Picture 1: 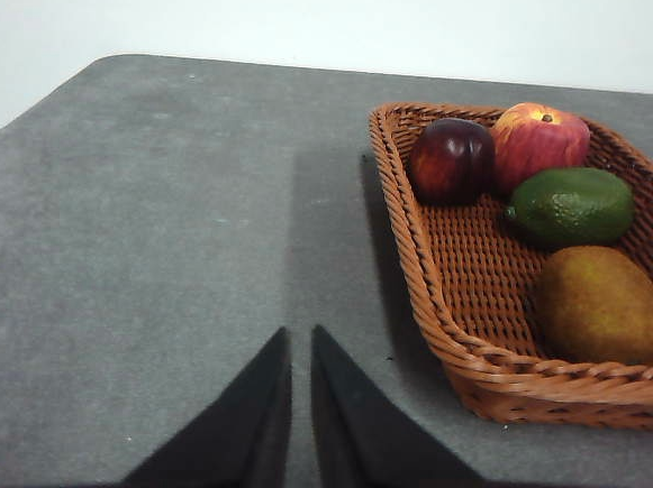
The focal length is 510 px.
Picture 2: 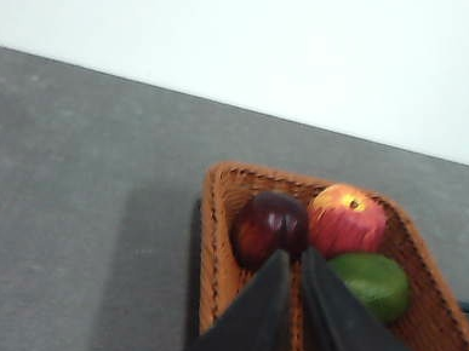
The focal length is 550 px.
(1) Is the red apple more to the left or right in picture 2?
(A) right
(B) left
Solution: A
